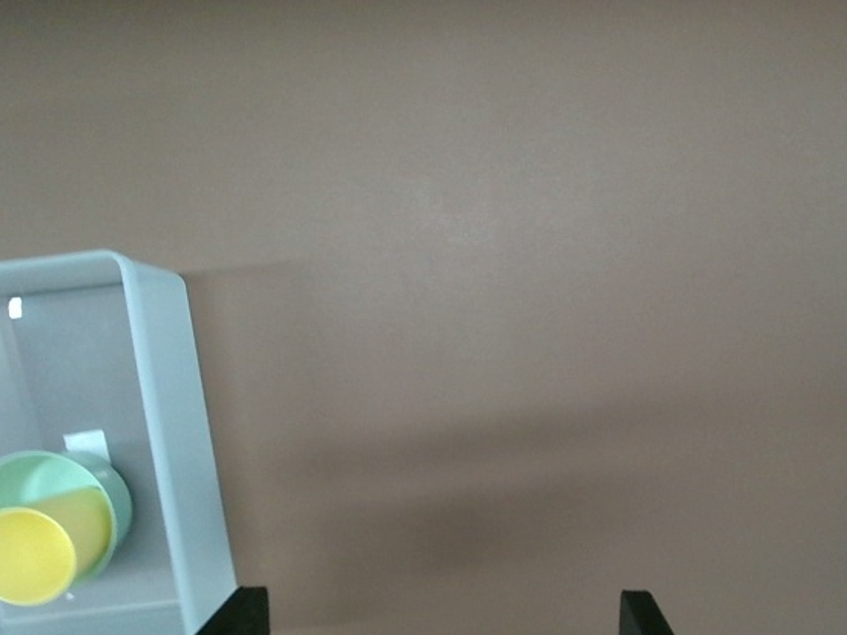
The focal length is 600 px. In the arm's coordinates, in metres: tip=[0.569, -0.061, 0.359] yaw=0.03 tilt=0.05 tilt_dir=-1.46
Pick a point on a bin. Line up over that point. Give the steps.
Bin: at (174, 414)
Spot straight below the gripper: (472, 386)
Gap right in the image ≈ -0.223 m
Gap up in the image ≈ -0.004 m
Image right, in the arm's axes = (cos(yaw), sin(yaw)) = (cos(0.03), sin(0.03)) = (1.000, 0.030)
Image up, in the arm's axes = (-sin(yaw), cos(yaw)) = (-0.030, 1.000)
Move = gap right * image right + gap up * image up = -0.223 * (1.000, 0.030) + (-0.004) * (-0.030, 1.000) = (-0.223, -0.011) m
Goal = tip + move = (0.569, -0.061) + (-0.223, -0.011) = (0.346, -0.072) m
Distance to move = sqrt((-0.223)^2 + (-0.011)^2) = 0.223 m
Lined up to begin with (within 0.02 m)? 0.223 >= 0.02, so no
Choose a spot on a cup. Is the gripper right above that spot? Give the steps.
Cup: at (34, 551)
Spot straight below the gripper: (472, 386)
Gap right in the image ≈ -0.329 m
Gap up in the image ≈ -0.104 m
Image right, in the arm's axes = (cos(yaw), sin(yaw)) = (cos(0.03), sin(0.03)) = (1.000, 0.030)
Image up, in the arm's axes = (-sin(yaw), cos(yaw)) = (-0.030, 1.000)
Move = gap right * image right + gap up * image up = -0.329 * (1.000, 0.030) + (-0.104) * (-0.030, 1.000) = (-0.326, -0.114) m
Goal = tip + move = (0.569, -0.061) + (-0.326, -0.114) = (0.243, -0.175) m
Distance to move = sqrt((-0.326)^2 + (-0.114)^2) = 0.345 m
Lined up (within 0.02 m)? 0.345 >= 0.02, so no
